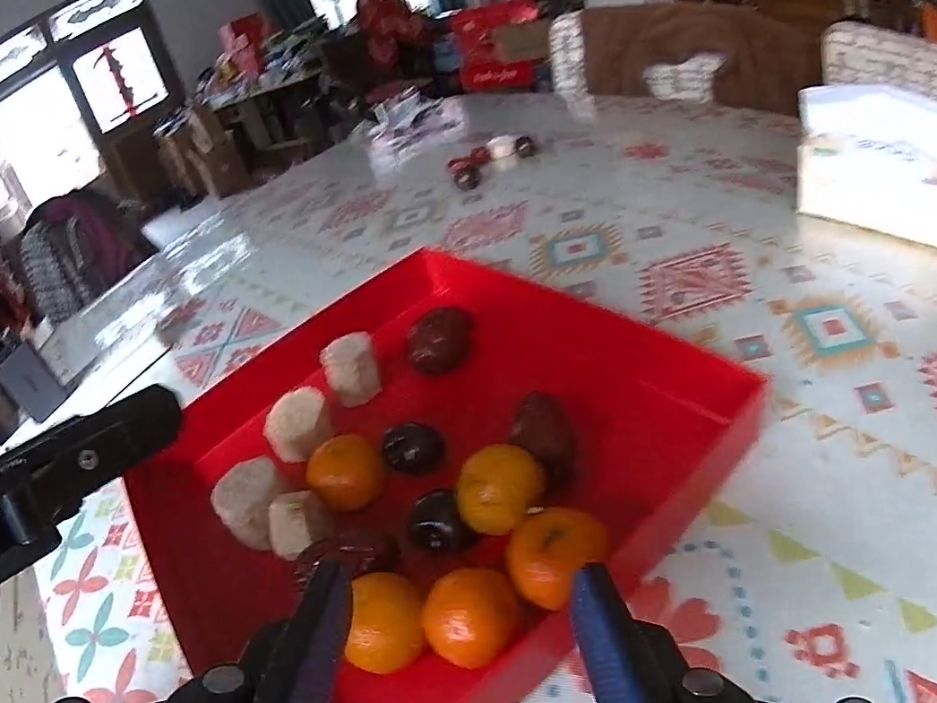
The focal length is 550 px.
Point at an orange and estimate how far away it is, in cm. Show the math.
Pixel: (554, 542)
Opposite edges: (518, 592), (586, 513)
Size in pixels = sqrt((586 - 518)^2 + (592 - 513)^2) = 104 px
Actual size ≈ 3.4 cm
Depth = focal length * actual size / size in pixels = 550 * 3.4 / 104 = 18.0 cm
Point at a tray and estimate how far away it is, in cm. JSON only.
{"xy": [663, 416], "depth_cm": 23.7}
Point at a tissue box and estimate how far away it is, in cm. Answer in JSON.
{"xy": [897, 190], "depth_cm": 26.6}
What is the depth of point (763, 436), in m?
0.217
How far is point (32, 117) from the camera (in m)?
3.081
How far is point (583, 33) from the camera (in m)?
0.791
